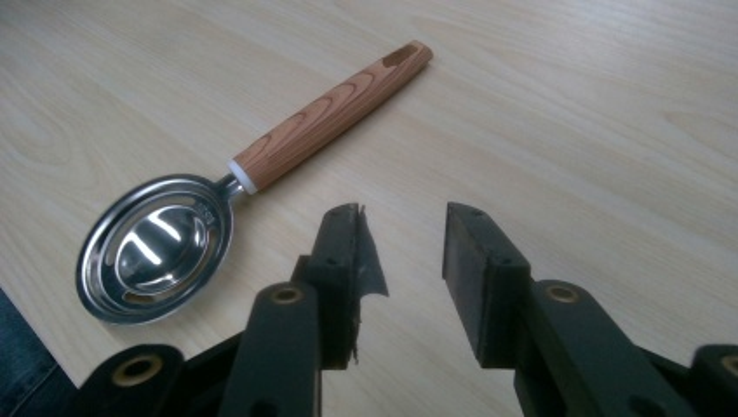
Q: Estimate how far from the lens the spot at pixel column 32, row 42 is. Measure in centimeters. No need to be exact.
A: 28cm
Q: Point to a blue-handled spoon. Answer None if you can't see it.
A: None
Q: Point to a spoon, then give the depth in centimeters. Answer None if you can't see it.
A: column 265, row 164, 17cm
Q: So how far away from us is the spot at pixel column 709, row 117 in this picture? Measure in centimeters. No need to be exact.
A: 18cm
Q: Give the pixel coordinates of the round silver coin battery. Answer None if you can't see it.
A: None
